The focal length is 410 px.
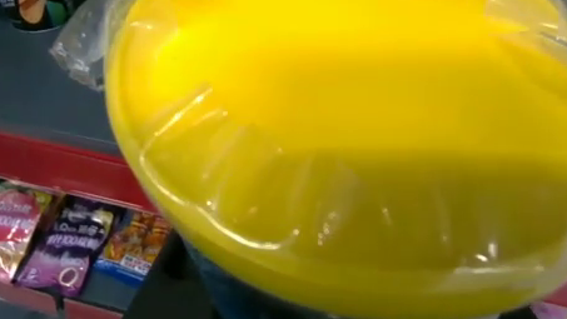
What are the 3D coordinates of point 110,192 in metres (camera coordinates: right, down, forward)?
(-0.129, 0.025, 0.303)

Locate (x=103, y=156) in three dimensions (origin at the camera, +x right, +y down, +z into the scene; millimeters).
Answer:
(-133, -2, 300)

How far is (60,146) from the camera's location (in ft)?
1.008

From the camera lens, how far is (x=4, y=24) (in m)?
0.429

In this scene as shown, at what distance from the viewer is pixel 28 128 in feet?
1.054

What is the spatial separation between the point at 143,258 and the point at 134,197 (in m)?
0.406

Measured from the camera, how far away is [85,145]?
1.011 feet

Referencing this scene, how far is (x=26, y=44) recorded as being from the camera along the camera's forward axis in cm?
40.3

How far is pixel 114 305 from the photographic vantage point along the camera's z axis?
0.648 metres

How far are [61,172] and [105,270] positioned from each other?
42.4 cm

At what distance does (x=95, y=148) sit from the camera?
0.306 metres

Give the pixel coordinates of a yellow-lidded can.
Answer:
(379, 134)

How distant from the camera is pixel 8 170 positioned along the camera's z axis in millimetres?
321
